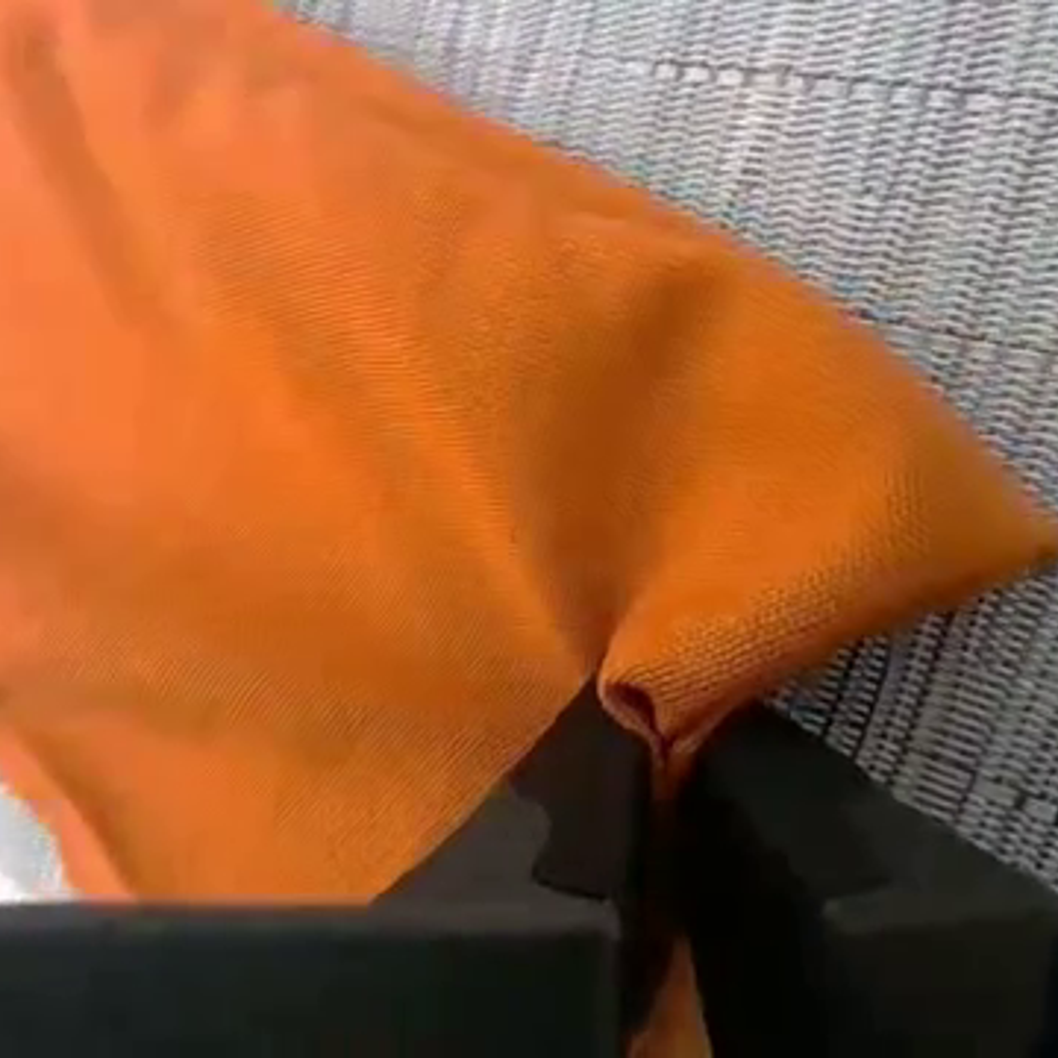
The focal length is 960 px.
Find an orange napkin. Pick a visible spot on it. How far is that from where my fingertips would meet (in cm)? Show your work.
Where the fingertips would meet: at (651, 704), depth ≈ 11.0 cm
Orange napkin: at (213, 415), depth ≈ 13.8 cm
Forward = object depth - fingertip depth = 13.8 - 11.0 = 2.8 cm
Right of the fingertips ≈ -6.1 cm
Down from the fingertips ≈ -3.7 cm
Total distance = sqrt(forward^2 + right^2 + down^2) = sqrt(2.8^2 + (-6.1)^2 + (-3.7)^2) = 7.7 cm
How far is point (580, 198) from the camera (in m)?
0.12
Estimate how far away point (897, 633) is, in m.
0.10
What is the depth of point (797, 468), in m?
0.10
